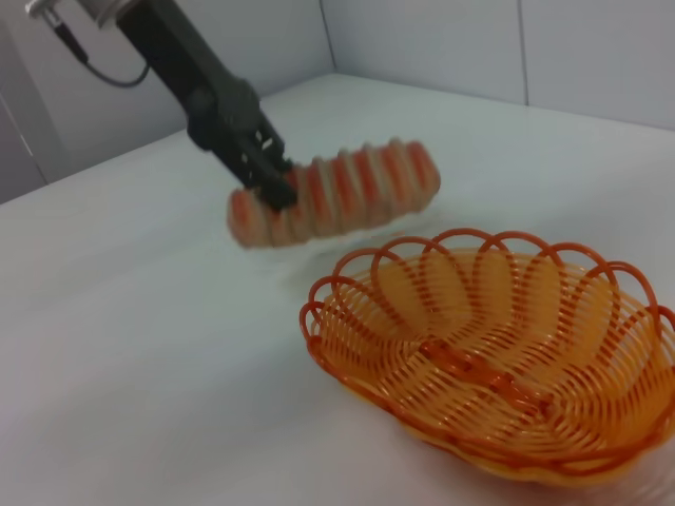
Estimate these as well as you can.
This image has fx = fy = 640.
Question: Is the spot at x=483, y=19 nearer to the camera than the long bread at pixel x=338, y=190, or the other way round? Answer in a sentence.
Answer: Of the spot at x=483, y=19 and the long bread at pixel x=338, y=190, the one nearer the lens is the long bread at pixel x=338, y=190.

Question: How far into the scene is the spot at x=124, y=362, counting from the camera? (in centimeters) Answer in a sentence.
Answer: The camera sees the spot at x=124, y=362 at a depth of 44.0 cm.

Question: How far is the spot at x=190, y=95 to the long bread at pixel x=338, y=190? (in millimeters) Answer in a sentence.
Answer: In the real scene, the spot at x=190, y=95 and the long bread at pixel x=338, y=190 are separated by 113 mm, point to point.

